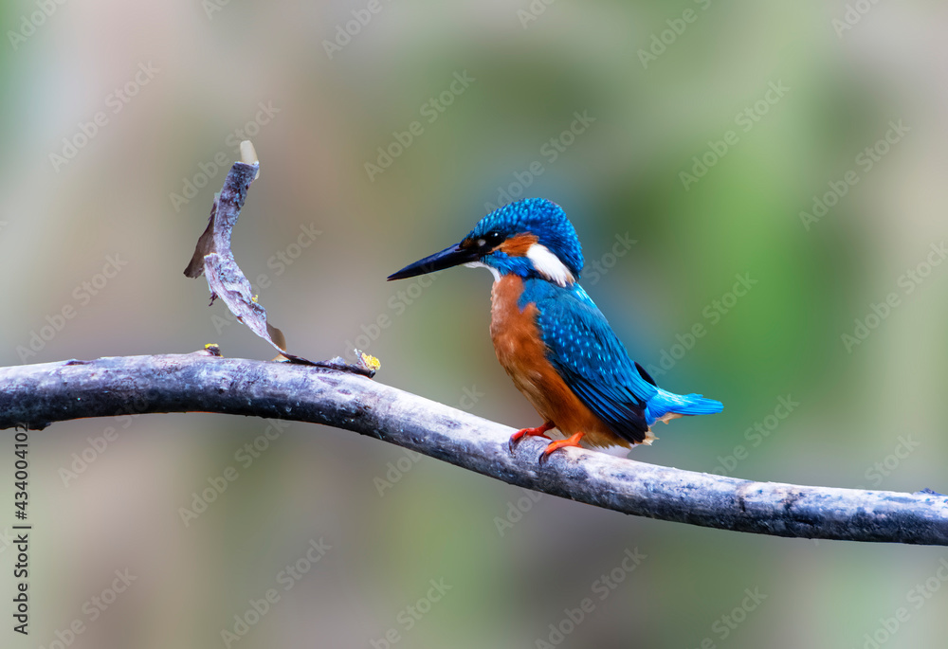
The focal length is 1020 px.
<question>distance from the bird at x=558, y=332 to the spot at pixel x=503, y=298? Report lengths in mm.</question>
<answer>23</answer>
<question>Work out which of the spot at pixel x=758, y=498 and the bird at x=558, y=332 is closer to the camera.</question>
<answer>spot at pixel x=758, y=498</answer>
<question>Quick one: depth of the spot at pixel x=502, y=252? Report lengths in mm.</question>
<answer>346</answer>
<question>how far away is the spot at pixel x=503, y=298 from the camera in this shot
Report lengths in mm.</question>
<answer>353</answer>
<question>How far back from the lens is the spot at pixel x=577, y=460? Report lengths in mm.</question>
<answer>315</answer>
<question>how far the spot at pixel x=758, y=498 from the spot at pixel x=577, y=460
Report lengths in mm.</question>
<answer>59</answer>
